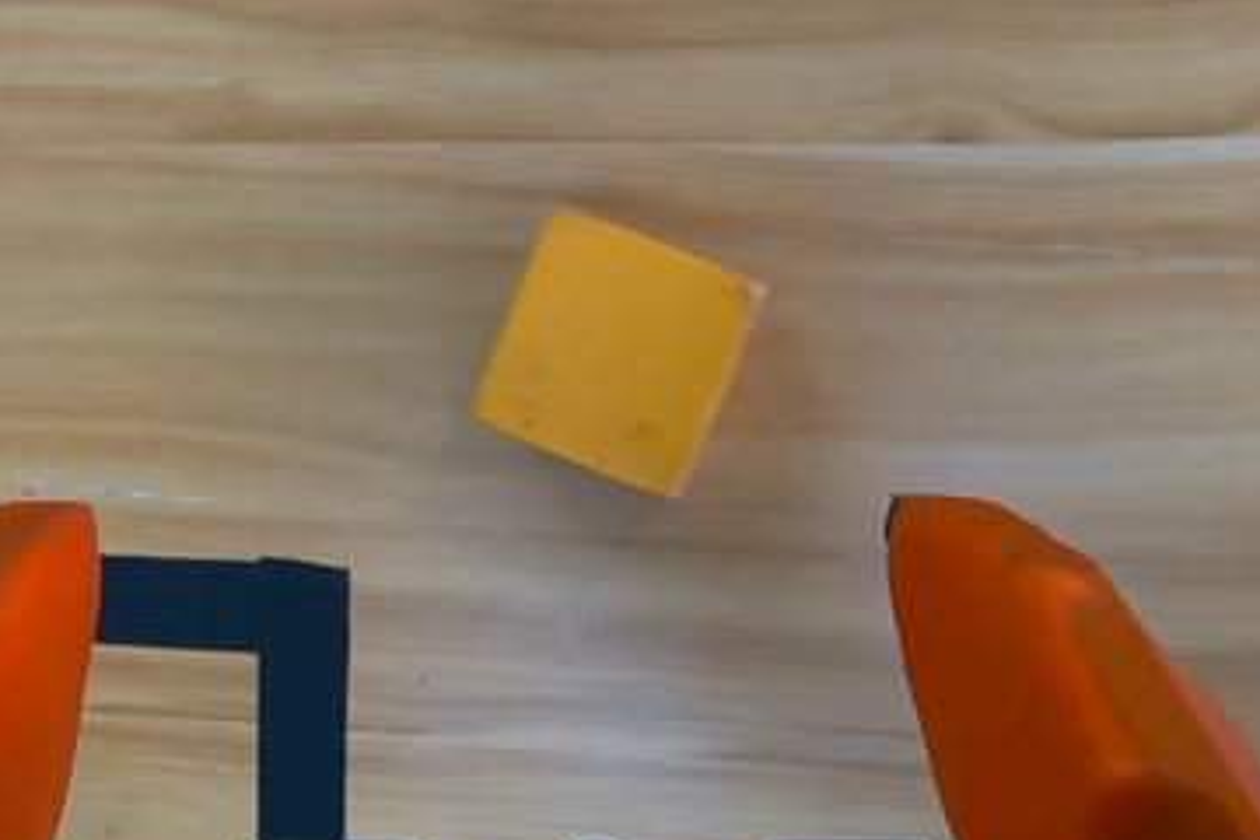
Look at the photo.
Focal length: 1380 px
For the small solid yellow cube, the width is 1.5 inches.
